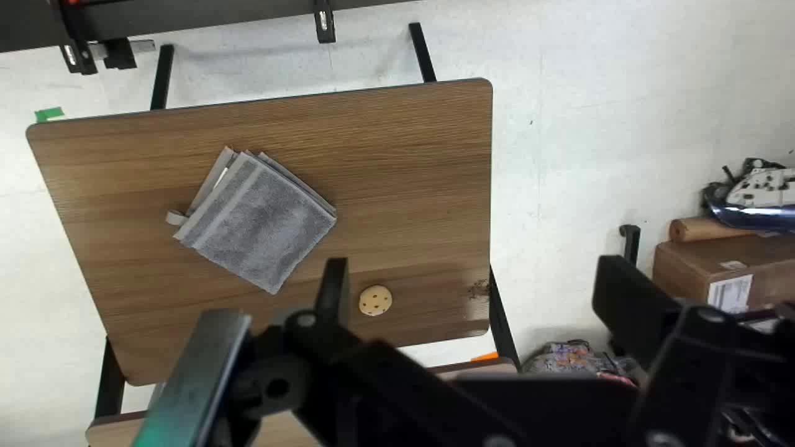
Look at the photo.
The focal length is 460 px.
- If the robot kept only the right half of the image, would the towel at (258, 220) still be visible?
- No.
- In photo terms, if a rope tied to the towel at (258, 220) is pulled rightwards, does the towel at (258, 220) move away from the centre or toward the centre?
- Toward the centre.
